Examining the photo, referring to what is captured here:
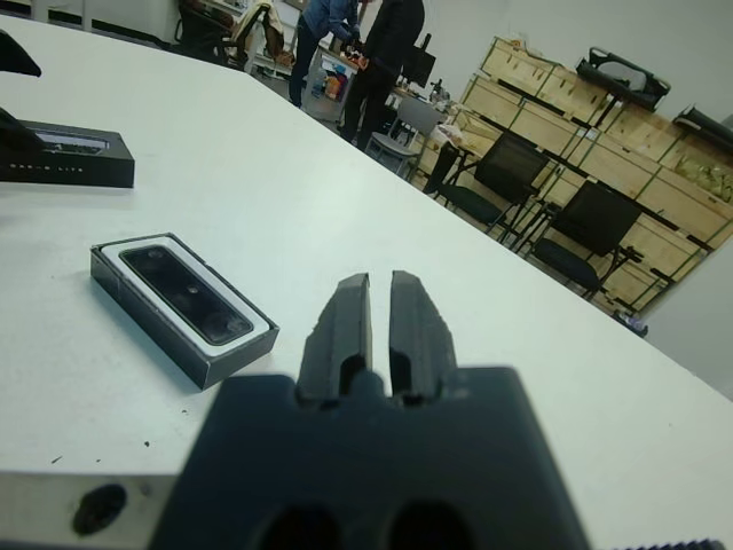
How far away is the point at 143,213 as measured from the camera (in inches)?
10.50

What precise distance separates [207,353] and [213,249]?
5.06 inches

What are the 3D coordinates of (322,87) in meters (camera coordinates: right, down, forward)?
(-0.618, -2.294, 3.770)

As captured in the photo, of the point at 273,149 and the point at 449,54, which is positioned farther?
the point at 449,54

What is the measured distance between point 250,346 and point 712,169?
131.62 inches

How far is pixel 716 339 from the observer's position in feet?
6.854

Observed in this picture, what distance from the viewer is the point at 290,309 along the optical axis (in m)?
0.253

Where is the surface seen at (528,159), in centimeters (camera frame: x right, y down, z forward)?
(114.9, -102.6, 259.4)

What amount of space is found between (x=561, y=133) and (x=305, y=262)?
324.2 cm

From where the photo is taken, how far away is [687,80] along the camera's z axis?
241.6 centimetres

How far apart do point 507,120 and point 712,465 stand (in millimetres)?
3315

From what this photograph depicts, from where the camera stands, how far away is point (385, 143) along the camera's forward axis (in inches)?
107.11

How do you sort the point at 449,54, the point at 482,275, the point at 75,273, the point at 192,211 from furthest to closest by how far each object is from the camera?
the point at 449,54
the point at 482,275
the point at 192,211
the point at 75,273

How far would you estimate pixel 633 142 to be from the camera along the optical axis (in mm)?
2552

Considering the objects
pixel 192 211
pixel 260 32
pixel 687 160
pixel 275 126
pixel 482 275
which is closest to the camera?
pixel 192 211

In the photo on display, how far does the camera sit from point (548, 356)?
37.0 cm

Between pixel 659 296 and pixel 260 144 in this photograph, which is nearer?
pixel 260 144

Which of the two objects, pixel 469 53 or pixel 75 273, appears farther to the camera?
pixel 469 53

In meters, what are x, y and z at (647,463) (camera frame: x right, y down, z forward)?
(0.239, 0.150, 0.296)

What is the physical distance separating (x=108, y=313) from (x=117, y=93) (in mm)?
397

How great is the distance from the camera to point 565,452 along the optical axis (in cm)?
26.2

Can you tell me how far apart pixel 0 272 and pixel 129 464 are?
0.137 meters

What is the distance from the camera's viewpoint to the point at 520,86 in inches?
115.71
